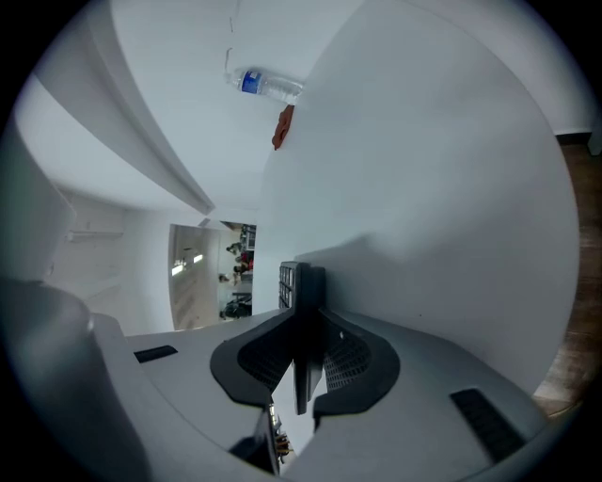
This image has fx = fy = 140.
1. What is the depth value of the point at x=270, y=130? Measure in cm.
50.0 centimetres.
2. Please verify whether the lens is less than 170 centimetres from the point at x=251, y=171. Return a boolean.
True
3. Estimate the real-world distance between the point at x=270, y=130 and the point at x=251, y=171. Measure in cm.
40.3 centimetres.
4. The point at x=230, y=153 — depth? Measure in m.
0.652 metres.
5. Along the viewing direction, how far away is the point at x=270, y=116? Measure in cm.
42.1 centimetres.
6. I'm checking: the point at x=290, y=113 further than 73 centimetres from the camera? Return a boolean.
False
